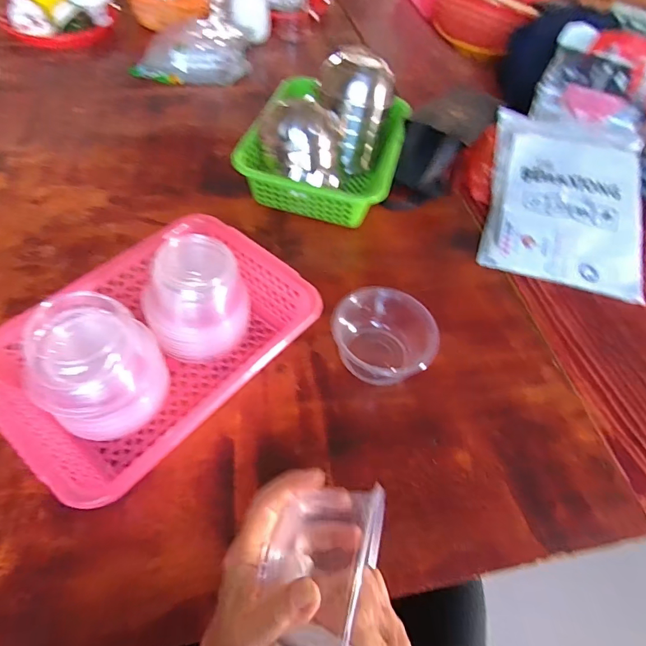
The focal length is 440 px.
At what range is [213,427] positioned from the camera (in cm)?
45.9

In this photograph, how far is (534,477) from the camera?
0.47 metres

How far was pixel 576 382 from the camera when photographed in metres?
0.54

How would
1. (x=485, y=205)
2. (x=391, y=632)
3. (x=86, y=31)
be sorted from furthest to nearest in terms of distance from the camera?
(x=86, y=31) > (x=485, y=205) > (x=391, y=632)

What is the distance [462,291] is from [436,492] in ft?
0.89

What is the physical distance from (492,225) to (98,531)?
0.63 metres

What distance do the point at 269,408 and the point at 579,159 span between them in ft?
2.03

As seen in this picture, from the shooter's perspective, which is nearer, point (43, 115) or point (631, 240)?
point (631, 240)

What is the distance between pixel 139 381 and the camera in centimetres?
42.7

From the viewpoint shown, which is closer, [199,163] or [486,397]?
[486,397]

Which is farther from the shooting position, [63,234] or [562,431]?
[63,234]

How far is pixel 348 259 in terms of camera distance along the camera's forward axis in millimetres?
627

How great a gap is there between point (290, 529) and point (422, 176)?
1.754ft

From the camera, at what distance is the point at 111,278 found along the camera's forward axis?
1.603 feet

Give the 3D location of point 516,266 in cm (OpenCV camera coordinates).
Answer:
(27.3, -8.0, 63.0)

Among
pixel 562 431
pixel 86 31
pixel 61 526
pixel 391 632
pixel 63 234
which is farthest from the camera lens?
pixel 86 31

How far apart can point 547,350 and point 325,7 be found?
3.488 feet

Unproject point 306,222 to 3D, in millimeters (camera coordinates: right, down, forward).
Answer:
(-25, -150, 652)

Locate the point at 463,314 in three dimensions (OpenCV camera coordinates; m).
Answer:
(0.177, -0.012, 0.566)

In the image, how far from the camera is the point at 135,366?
0.42 m

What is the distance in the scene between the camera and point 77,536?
0.39m

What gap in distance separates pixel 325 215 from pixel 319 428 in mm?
319

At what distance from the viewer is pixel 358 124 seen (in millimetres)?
691
